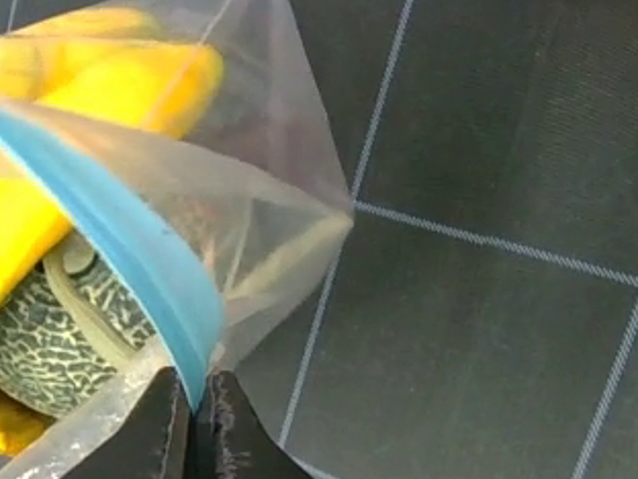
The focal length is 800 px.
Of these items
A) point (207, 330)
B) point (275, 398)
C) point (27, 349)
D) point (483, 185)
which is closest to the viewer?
point (207, 330)

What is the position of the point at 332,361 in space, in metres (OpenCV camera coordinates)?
(0.005, 0.049, 0.324)

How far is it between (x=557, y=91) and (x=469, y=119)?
1.21 inches

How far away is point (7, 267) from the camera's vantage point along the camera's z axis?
0.690ft

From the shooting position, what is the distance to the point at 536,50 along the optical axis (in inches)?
11.65

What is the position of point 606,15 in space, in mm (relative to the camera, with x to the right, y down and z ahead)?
(95, -74, 287)

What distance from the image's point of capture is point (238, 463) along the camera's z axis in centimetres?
9.3

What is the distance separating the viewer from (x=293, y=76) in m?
0.330

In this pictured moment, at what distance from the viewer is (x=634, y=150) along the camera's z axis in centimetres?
28.2

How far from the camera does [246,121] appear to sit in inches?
12.15

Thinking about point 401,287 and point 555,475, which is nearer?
point 555,475

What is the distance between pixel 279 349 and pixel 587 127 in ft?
0.468

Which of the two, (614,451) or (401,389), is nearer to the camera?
(614,451)

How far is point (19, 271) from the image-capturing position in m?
0.213

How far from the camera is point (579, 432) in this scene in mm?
286

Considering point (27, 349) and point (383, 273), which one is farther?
point (383, 273)

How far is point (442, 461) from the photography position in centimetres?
30.4

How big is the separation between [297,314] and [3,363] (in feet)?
0.424

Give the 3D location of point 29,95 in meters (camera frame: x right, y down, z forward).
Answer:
(-0.082, -0.041, 0.222)

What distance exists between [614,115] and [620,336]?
74mm

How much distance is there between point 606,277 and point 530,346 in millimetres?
35

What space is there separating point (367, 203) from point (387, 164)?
0.017 m

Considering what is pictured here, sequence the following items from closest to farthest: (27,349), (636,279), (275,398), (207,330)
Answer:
(207,330) < (27,349) < (636,279) < (275,398)
